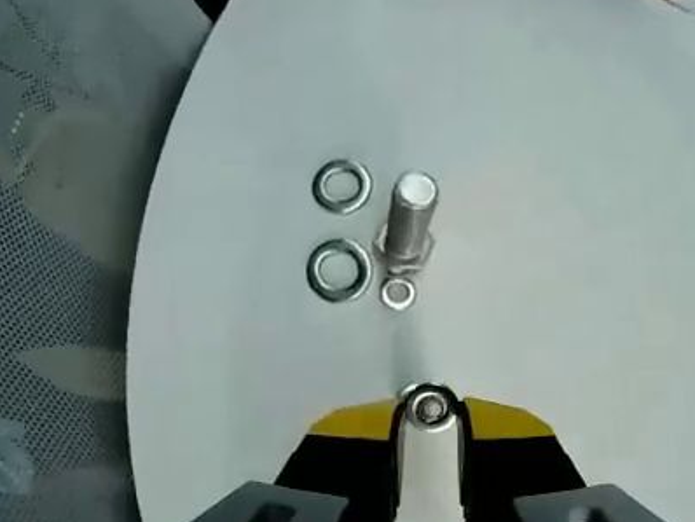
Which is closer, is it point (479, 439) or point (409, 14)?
point (479, 439)

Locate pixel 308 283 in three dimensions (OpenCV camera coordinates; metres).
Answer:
(-0.022, 0.013, 0.205)

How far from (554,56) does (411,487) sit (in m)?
0.361

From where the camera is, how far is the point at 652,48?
0.277 m

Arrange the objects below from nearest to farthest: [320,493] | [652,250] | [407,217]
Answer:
[320,493] < [407,217] < [652,250]

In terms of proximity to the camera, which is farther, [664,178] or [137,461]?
[664,178]

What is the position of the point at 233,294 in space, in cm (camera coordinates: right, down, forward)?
(-6.7, 1.9, 20.7)

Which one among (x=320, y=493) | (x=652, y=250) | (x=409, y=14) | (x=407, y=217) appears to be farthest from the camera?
(x=409, y=14)

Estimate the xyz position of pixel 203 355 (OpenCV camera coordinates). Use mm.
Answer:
(-84, 54, 196)

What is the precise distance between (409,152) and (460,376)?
0.466 ft

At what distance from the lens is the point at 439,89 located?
0.249m

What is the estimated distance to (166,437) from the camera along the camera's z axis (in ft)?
0.596

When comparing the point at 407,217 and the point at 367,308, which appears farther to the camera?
the point at 367,308

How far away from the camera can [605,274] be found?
195 millimetres

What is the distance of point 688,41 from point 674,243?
41.9cm

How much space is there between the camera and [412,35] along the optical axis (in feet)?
0.896

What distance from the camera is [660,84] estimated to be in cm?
25.4

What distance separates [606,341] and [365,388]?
0.486ft

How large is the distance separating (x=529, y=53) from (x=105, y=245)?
15.12 inches

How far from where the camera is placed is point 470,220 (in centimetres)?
21.3

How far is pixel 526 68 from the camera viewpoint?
0.257 m

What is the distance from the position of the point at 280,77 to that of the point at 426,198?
188 millimetres

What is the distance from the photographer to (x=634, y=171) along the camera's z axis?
0.219 meters
